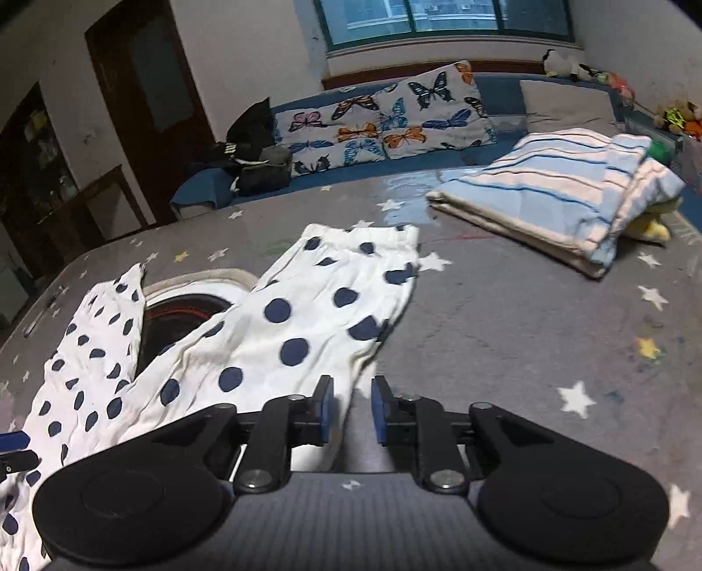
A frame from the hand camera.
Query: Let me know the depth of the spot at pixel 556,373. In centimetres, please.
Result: 16 centimetres
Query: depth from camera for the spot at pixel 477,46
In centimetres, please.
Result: 169 centimetres
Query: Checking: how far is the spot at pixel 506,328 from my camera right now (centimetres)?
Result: 20 centimetres
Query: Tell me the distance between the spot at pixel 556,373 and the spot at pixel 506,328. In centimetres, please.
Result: 5 centimetres
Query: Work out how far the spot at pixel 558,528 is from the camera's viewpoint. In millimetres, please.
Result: 36 millimetres
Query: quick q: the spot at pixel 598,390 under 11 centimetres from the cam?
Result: nope
